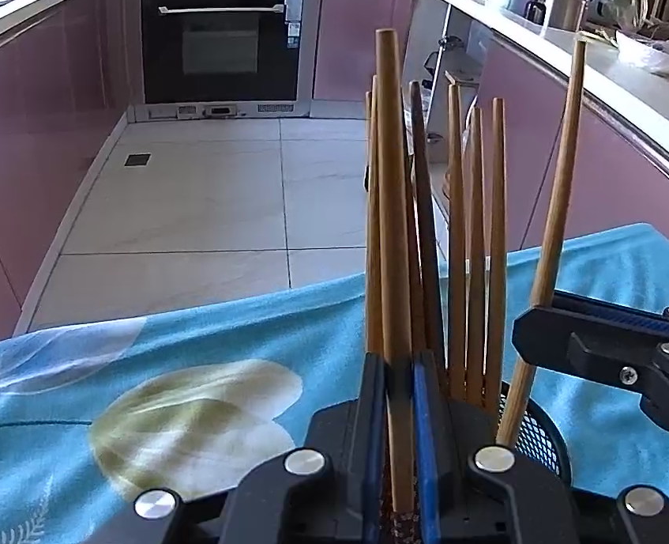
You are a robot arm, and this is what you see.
- Give me the range from the camera to point (80, 228). Reply in plain English.
- It's 155.3 centimeters away.
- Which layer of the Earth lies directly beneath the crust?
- The mantle
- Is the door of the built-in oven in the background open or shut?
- The oven door is shut.
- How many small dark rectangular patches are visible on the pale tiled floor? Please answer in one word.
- One
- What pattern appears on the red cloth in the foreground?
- The cloth is blue rather than red, and it bears a pale floral or leaf-like pattern.
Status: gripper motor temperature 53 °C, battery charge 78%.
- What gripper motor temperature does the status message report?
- The reported gripper motor temperature is 53 °C.
- Give me the range from the camera to point (441, 4). Reply in plain English.
- Its depth is about 150.0 centimeters.
